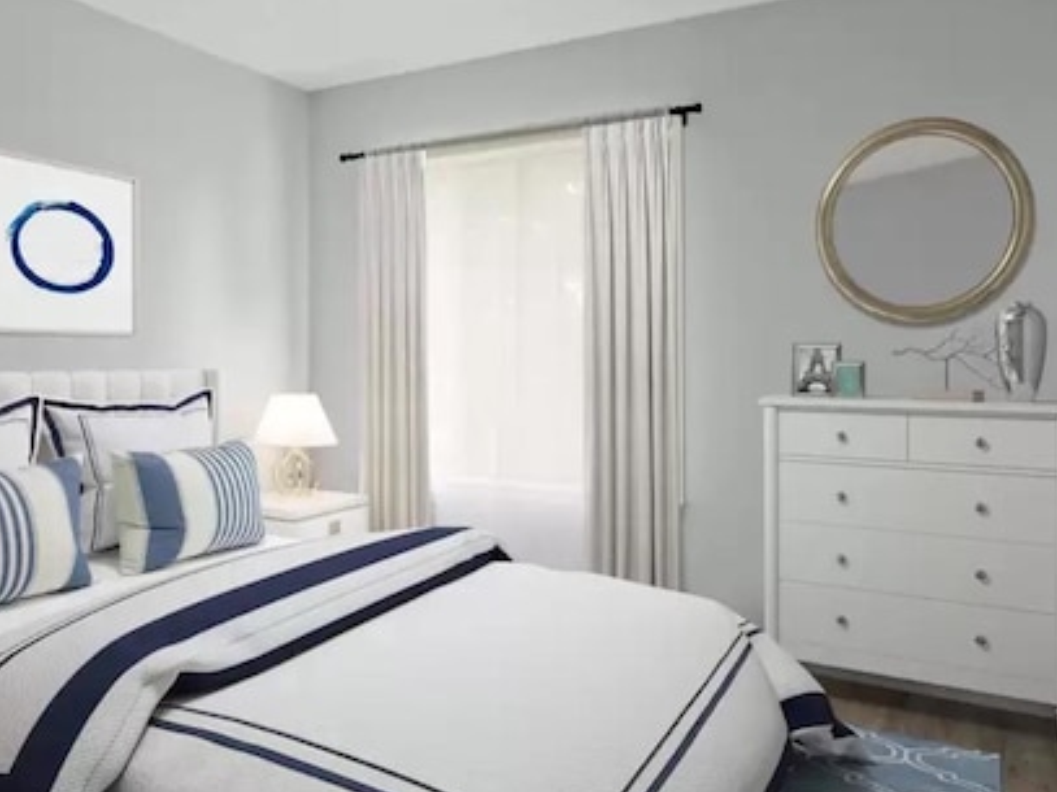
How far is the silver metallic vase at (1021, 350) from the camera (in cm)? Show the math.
Edge pixels: (1021, 301), (1021, 400)
Real size ≈ 32.5 cm
Apparent size = 400 - 301 = 99 px
Focal length ≈ 940 px
Distance = focal length × real size / apparent size = 940 × 32.5 / 99 = 308.6 cm
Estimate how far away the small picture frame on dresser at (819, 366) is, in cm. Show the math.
Edge pixels: (816, 343), (816, 395)
Real size ≈ 19.2 cm
Apparent size = 395 - 343 = 52 px
Distance = focal length × real size / apparent size = 940 × 19.2 / 52 = 347.1 cm
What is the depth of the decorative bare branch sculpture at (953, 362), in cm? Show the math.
Edge pixels: (890, 353), (996, 353)
Real size ≈ 36.8 cm
Apparent size = 996 - 890 = 106 px
Distance = focal length × real size / apparent size = 940 × 36.8 / 106 = 326.3 cm
